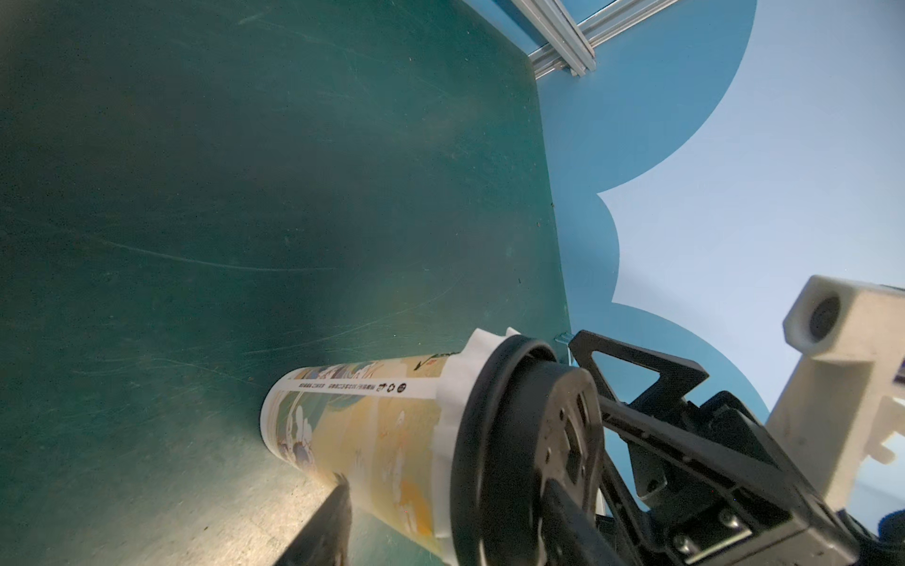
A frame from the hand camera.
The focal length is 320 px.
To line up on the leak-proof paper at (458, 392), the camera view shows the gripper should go up.
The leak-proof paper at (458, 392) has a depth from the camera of 10 centimetres.
